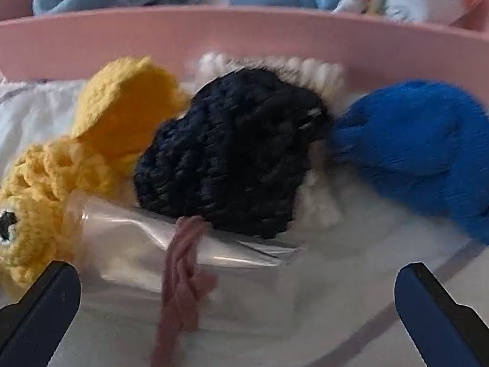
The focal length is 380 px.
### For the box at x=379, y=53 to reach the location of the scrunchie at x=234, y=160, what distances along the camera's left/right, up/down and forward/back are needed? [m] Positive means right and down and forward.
-0.065, 0.048, -0.045

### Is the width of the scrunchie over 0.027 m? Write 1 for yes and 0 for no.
1

